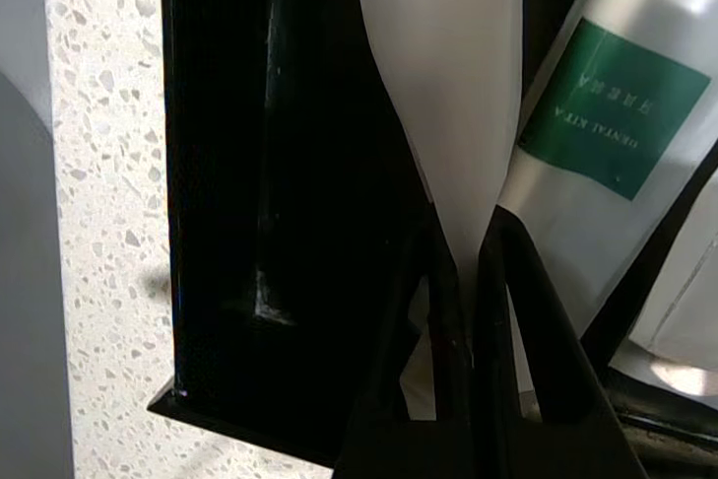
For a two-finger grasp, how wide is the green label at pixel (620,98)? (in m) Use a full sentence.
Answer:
The green label at pixel (620,98) is roughly 0.027 meters across.
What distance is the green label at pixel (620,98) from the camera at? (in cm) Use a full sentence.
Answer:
The green label at pixel (620,98) is at a depth of 12.6 centimeters.
